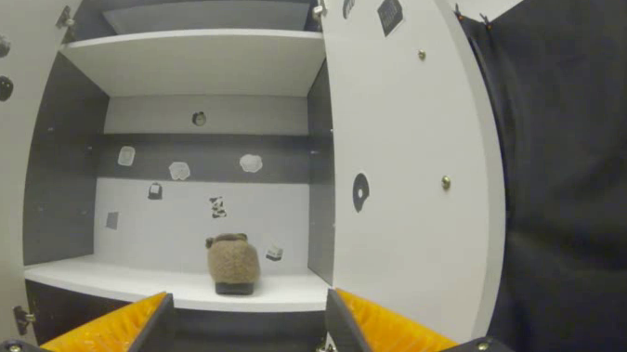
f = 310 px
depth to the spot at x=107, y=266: 45.1 cm
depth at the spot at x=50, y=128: 36.0 cm
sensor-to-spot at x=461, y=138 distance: 15.8 cm
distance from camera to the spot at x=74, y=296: 41.6 cm
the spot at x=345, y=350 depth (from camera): 11.2 cm
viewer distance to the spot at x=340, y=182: 37.0 cm
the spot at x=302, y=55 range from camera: 50.4 cm
